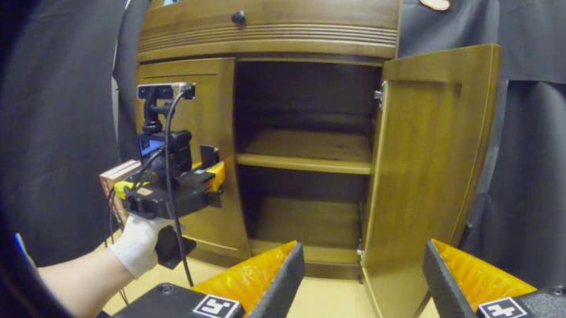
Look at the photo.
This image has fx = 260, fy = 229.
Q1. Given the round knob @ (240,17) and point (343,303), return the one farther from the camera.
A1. point (343,303)

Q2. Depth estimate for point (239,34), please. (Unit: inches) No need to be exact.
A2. around 16 in

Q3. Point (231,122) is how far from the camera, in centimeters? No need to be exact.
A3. around 48 cm

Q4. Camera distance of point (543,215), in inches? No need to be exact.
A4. around 17 in

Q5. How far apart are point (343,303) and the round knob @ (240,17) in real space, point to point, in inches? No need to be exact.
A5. around 29 in

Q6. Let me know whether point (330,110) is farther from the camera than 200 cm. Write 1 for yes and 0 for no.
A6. 0

